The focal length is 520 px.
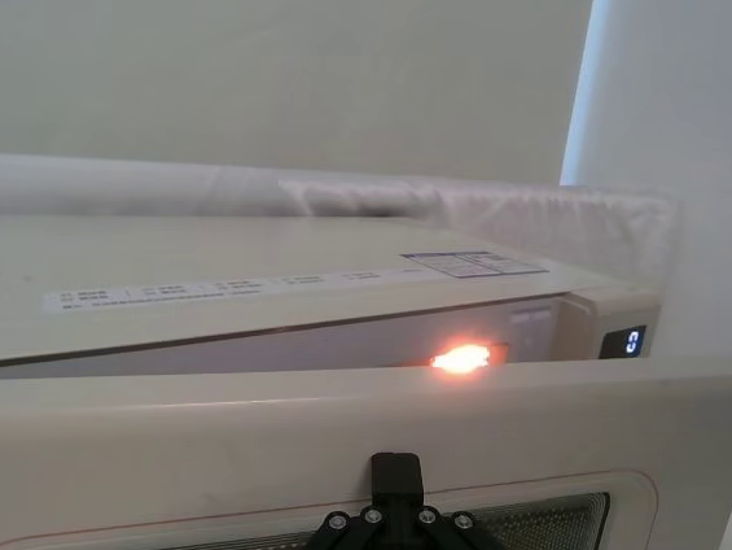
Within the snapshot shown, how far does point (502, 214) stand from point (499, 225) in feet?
0.05

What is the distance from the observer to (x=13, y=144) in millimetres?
472

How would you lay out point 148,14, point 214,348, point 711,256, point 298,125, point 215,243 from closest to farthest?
point 214,348 < point 215,243 < point 148,14 < point 298,125 < point 711,256

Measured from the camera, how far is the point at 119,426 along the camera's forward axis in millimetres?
149

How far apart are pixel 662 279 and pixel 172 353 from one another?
3.063 feet

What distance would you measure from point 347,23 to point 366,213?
0.806ft

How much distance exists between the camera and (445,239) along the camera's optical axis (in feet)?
1.53

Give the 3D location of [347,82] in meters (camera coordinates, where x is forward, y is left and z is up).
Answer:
(0.647, 0.023, 0.241)

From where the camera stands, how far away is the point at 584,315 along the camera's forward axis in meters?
0.32

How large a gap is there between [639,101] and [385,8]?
0.52 metres

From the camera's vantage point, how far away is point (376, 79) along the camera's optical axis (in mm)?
670

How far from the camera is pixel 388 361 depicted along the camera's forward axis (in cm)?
25.3

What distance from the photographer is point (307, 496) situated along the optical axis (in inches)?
6.44

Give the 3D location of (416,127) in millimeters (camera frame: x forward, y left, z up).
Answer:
(731, -71, 208)

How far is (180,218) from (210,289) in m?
0.22

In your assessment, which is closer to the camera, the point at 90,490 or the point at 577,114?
the point at 90,490

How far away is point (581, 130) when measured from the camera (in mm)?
954

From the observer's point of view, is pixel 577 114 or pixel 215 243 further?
pixel 577 114

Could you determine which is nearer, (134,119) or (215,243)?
(215,243)

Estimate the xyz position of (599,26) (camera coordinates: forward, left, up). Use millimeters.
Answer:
(903, -409, 436)

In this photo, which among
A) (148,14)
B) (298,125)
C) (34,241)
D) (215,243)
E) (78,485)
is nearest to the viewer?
(78,485)

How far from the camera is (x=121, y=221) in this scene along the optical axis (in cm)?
40.3

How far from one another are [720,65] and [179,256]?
89.8cm
